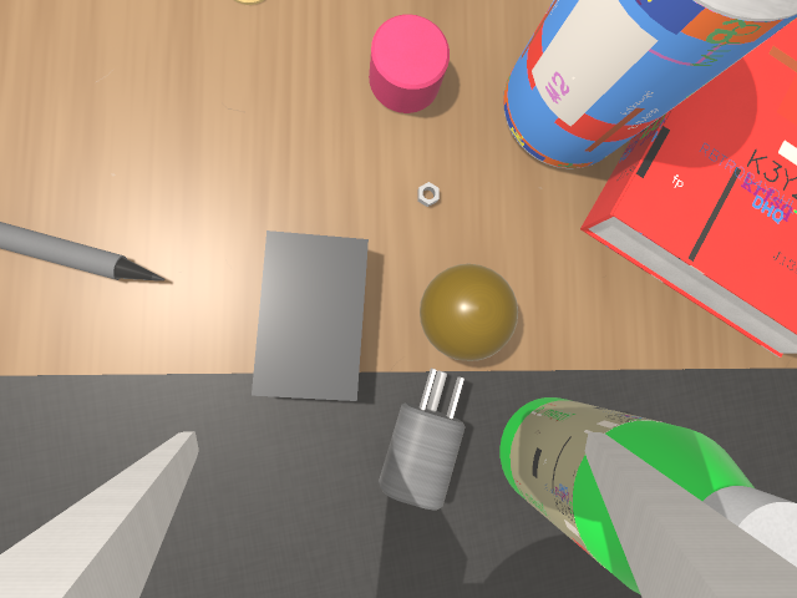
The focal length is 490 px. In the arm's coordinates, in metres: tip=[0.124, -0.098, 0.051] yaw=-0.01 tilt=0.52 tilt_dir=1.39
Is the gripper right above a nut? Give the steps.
Nut: pixel (432, 189)
Where the gripper would land: (365, 385)
Offset right in the picture ≈ 0.032 m
Offset up in the picture ≈ 0.094 m
Picture right, in the arm's axes = (cos(yaw), sin(yaw)) = (cos(-0.01), sin(-0.01)) = (1.000, -0.010)
Picture up, in the arm's axes = (-sin(yaw), cos(yaw)) = (0.010, 1.000)
Move = offset right × picture right + offset up × picture up = 0.032 × (1.000, -0.010) + 0.094 × (0.010, 1.000) = (0.033, 0.094) m
Target = tip + move = (0.124, -0.098) + (0.033, 0.094) = (0.157, -0.004) m
Length of the move = √(0.033² + 0.094²) = 0.100 m
Lined up (within 0.02 m)? 0.100 ≥ 0.02, so no
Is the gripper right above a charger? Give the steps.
Charger: pixel (424, 449)
Where the gripper would land: (365, 385)
Offset right in the picture ≈ 0.023 m
Offset up in the picture ≈ -0.024 m
Picture right, in the arm's axes = (cos(yaw), sin(yaw)) = (cos(-0.01), sin(-0.01)) = (1.000, -0.010)
Picture up, in the arm's axes = (-sin(yaw), cos(yaw)) = (0.010, 1.000)
Move = offset right × picture right + offset up × picture up = 0.023 × (1.000, -0.010) + (-0.024) × (0.010, 1.000) = (0.023, -0.024) m
Target = tip + move = (0.124, -0.098) + (0.023, -0.024) = (0.147, -0.122) m
Length of the move = √(0.023² + (-0.024)²) = 0.033 m
Lined up (within 0.02 m)? 0.033 ≥ 0.02, so no
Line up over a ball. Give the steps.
Ball: pixel (468, 312)
Where the gripper would land: (365, 385)
Offset right in the picture ≈ 0.040 m
Offset up in the picture ≈ 0.031 m
Picture right, in the arm's axes = (cos(yaw), sin(yaw)) = (cos(-0.01), sin(-0.01)) = (1.000, -0.010)
Picture up, in the arm's axes = (-sin(yaw), cos(yaw)) = (0.010, 1.000)
Move = offset right × picture right + offset up × picture up = 0.040 × (1.000, -0.010) + 0.031 × (0.010, 1.000) = (0.040, 0.031) m
Target = tip + move = (0.124, -0.098) + (0.040, 0.031) = (0.164, -0.067) m
Length of the move = √(0.040² + 0.031²) = 0.051 m
Lined up already (within 0.02 m)? 0.051 ≥ 0.02, so no
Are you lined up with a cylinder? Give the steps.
Cylinder: pixel (407, 62)
Where the gripper would land: (365, 385)
Offset right in the picture ≈ 0.018 m
Offset up in the picture ≈ 0.145 m
Picture right, in the arm's axes = (cos(yaw), sin(yaw)) = (cos(-0.01), sin(-0.01)) = (1.000, -0.010)
Picture up, in the arm's axes = (-sin(yaw), cos(yaw)) = (0.010, 1.000)
Move = offset right × picture right + offset up × picture up = 0.018 × (1.000, -0.010) + 0.145 × (0.010, 1.000) = (0.019, 0.145) m
Target = tip + move = (0.124, -0.098) + (0.019, 0.145) = (0.143, 0.047) m
Length of the move = √(0.019² + 0.145²) = 0.146 m
Lined up (within 0.02 m)? 0.146 ≥ 0.02, so no
